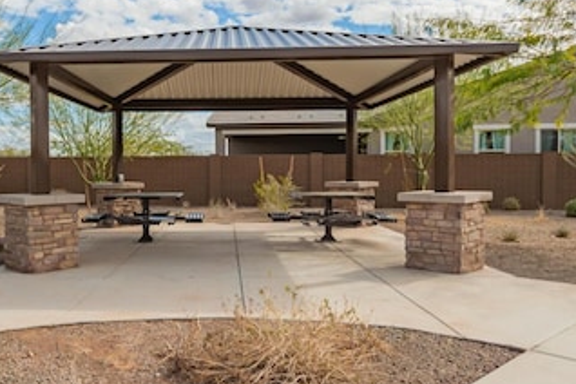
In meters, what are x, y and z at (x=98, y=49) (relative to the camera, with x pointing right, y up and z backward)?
(-2.54, 1.91, -6.68)

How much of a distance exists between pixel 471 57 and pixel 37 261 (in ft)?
21.3

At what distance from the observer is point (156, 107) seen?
12682 millimetres

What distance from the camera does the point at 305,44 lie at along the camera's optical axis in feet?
23.1

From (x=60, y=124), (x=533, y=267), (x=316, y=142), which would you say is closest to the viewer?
(x=533, y=267)

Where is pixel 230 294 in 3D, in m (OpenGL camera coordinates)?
(-0.65, -1.10, -5.79)

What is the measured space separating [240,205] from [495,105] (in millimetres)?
9470

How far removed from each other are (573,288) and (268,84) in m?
6.72

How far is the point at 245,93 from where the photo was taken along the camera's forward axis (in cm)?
1236

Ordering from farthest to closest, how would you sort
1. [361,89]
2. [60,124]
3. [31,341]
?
[60,124]
[361,89]
[31,341]

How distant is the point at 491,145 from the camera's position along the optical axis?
23380 millimetres

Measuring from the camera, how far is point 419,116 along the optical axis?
1594 centimetres

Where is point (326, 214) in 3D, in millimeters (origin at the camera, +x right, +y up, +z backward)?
(620, -375, -9592)

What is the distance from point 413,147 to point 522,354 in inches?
496

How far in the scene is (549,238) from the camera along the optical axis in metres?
11.0

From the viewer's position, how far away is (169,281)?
6.33m

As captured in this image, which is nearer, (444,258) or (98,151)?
(444,258)

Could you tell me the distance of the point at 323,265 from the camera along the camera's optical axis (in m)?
7.66

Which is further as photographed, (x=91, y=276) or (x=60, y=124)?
(x=60, y=124)

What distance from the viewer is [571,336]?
4765 millimetres

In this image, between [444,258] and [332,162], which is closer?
[444,258]

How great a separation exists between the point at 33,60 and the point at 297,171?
1172cm

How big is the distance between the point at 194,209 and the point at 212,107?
498 cm
